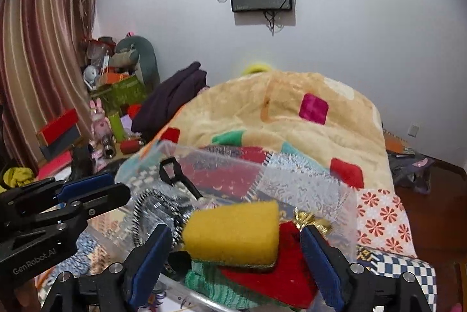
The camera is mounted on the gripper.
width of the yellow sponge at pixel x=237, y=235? ~4.2cm
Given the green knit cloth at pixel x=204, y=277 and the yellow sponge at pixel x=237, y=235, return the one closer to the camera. the yellow sponge
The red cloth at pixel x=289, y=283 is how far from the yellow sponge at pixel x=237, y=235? ~4.7cm
